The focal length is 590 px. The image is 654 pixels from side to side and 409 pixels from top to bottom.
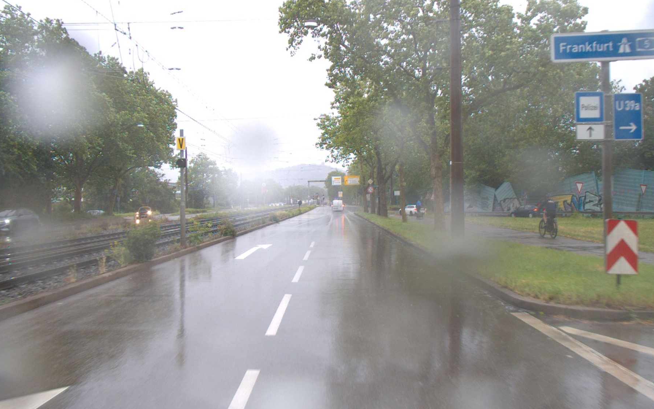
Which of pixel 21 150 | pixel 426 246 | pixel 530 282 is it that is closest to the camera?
pixel 530 282

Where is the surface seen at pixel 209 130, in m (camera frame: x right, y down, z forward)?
(-3.71, -2.26, 18.69)

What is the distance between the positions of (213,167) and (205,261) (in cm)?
284

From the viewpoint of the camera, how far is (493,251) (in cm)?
1574

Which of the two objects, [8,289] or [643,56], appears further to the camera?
[643,56]

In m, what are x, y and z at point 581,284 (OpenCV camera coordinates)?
(3.71, 1.12, 8.58)

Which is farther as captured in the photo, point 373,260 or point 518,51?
point 373,260

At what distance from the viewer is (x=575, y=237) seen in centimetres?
872

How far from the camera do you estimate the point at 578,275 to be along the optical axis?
31.7ft

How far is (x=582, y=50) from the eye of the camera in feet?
38.4

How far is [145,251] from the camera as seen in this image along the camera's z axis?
44.3ft

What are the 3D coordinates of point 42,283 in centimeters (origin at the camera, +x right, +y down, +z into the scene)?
(-558, 147, 1158)

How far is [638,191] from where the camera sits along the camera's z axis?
182 ft

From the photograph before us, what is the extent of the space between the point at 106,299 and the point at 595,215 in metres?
7.23

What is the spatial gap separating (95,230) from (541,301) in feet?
86.9

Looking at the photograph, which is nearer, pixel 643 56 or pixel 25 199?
pixel 643 56

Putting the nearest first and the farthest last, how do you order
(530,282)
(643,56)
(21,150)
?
(530,282) < (643,56) < (21,150)

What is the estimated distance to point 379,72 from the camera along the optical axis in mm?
27020

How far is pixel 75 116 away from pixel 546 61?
47.8m

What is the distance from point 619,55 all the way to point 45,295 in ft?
36.7

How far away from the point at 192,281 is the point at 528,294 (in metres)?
12.2

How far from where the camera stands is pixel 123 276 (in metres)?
11.7

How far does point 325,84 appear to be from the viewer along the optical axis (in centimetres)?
3184
